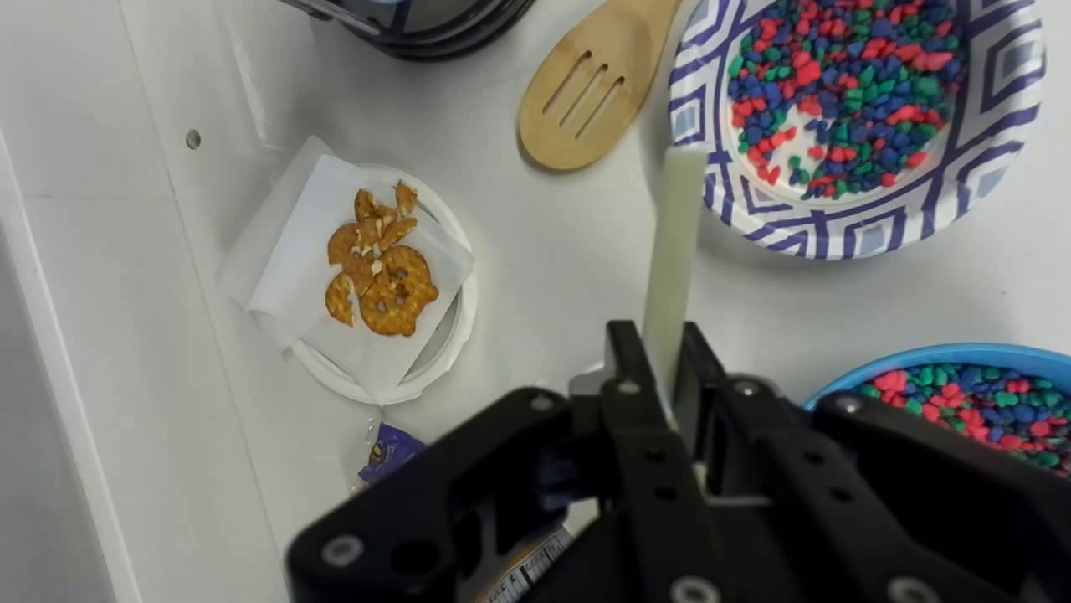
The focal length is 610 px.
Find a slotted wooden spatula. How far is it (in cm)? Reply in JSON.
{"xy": [589, 86], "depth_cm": 34.0}
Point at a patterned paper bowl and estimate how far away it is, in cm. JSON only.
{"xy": [864, 224], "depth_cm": 28.1}
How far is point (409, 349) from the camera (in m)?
0.395
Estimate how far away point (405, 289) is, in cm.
38.5
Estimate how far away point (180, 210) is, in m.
0.458
